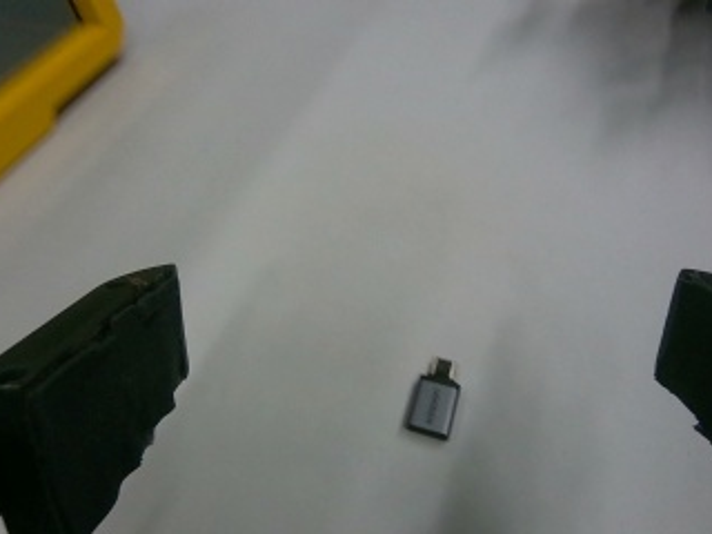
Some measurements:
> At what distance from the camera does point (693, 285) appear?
3.1 in.
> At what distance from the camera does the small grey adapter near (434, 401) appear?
6.3 in.
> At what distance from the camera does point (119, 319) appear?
2.8 in.
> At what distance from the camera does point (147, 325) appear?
3.1 in.
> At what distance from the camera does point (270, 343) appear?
7.2 in.
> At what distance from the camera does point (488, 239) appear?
8.0 in.
